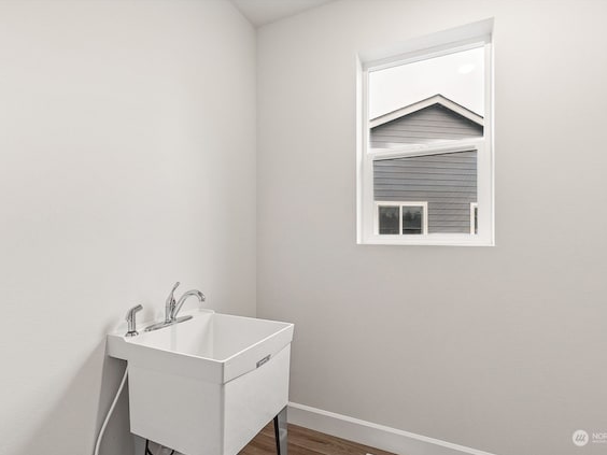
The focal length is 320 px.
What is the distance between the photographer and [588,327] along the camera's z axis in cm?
135

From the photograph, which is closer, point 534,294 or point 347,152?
point 534,294

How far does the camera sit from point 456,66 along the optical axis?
5.69 feet

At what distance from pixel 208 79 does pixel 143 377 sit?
4.81 feet

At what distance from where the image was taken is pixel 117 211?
1.28 metres

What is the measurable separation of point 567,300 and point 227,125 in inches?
74.9

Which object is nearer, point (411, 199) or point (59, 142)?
point (59, 142)

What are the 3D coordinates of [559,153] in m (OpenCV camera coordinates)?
(1.12, -0.32, 1.39)

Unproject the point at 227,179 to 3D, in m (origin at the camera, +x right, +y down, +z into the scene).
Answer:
(-0.44, -0.28, 1.89)

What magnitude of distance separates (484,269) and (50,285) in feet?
5.72

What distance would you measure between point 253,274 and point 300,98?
1144 mm

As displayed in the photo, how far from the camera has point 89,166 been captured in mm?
1180

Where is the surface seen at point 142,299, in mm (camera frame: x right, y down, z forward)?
(-682, 306, 1379)

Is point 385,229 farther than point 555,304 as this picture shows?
Yes

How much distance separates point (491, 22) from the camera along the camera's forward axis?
154 cm

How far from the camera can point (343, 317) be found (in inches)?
72.2

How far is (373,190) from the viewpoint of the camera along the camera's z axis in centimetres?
190

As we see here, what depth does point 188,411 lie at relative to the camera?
1.10m

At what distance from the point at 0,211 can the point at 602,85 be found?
223 cm

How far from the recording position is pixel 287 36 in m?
2.03

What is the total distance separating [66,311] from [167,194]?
62 centimetres

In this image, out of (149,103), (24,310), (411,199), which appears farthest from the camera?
(411,199)

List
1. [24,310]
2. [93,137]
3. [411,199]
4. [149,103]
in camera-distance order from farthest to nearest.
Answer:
[411,199]
[149,103]
[93,137]
[24,310]
